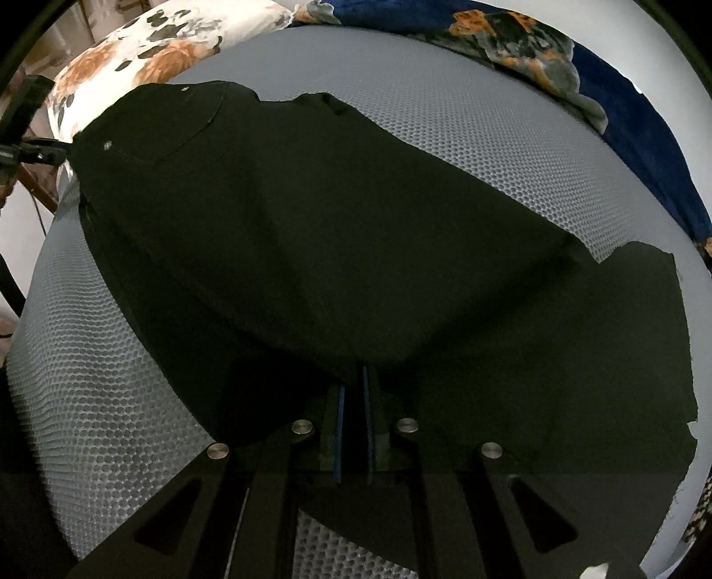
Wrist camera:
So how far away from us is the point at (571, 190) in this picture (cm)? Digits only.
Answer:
17.3
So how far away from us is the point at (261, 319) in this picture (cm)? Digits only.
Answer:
13.1
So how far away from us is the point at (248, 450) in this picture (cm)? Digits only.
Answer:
6.8
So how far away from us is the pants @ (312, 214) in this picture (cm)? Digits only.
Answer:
15.4
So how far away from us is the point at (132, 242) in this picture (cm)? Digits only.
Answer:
16.7
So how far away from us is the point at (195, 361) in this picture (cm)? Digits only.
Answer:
13.0
